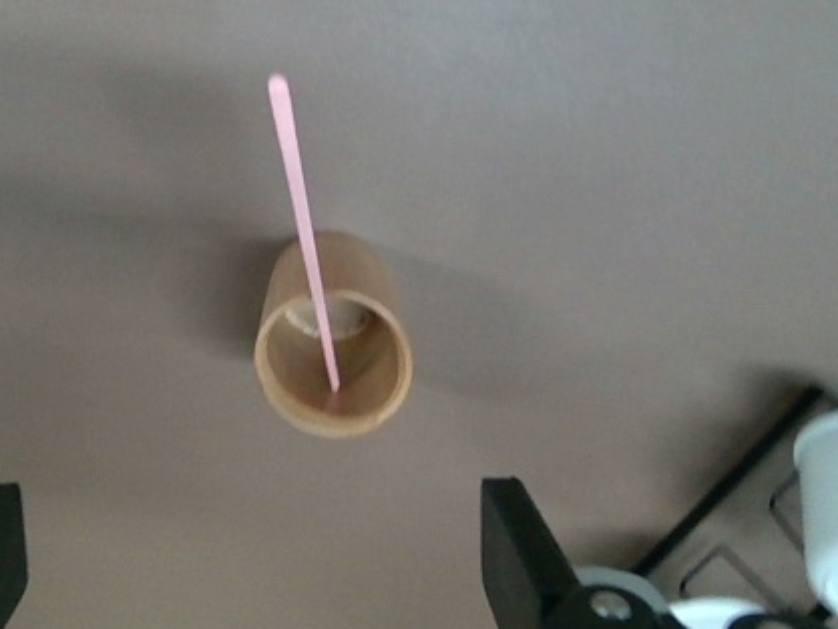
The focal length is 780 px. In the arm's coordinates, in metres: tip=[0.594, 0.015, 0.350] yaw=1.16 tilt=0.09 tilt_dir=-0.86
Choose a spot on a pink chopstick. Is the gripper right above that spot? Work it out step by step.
Pink chopstick: pixel (308, 246)
Where the gripper would land: (305, 194)
Gap right in the image: about 0.005 m
Gap up in the image: about -0.002 m
Image right, in the arm's axes = (cos(yaw), sin(yaw)) = (cos(1.16), sin(1.16)) = (0.399, 0.917)
Image up, in the arm's axes = (-sin(yaw), cos(yaw)) = (-0.917, 0.399)
Move = gap right * image right + gap up * image up = 0.005 * (0.399, 0.917) + (-0.002) * (-0.917, 0.399) = (0.004, 0.004) m
Target = tip + move = (0.594, 0.015) + (0.004, 0.004) = (0.598, 0.019) m
Distance to move = sqrt(0.004^2 + 0.004^2) = 0.006 m
Lined up (within 0.02 m)? 0.006 < 0.02, so yes
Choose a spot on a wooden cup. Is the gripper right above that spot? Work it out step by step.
Wooden cup: pixel (370, 344)
Where the gripper would land: (305, 194)
Gap right in the image: about 0.040 m
Gap up in the image: about -0.085 m
Image right, in the arm's axes = (cos(yaw), sin(yaw)) = (cos(1.16), sin(1.16)) = (0.399, 0.917)
Image up, in the arm's axes = (-sin(yaw), cos(yaw)) = (-0.917, 0.399)
Move = gap right * image right + gap up * image up = 0.040 * (0.399, 0.917) + (-0.085) * (-0.917, 0.399) = (0.094, 0.003) m
Target = tip + move = (0.594, 0.015) + (0.094, 0.003) = (0.688, 0.018) m
Distance to move = sqrt(0.094^2 + 0.003^2) = 0.094 m
Lined up (within 0.02 m)? 0.094 >= 0.02, so no
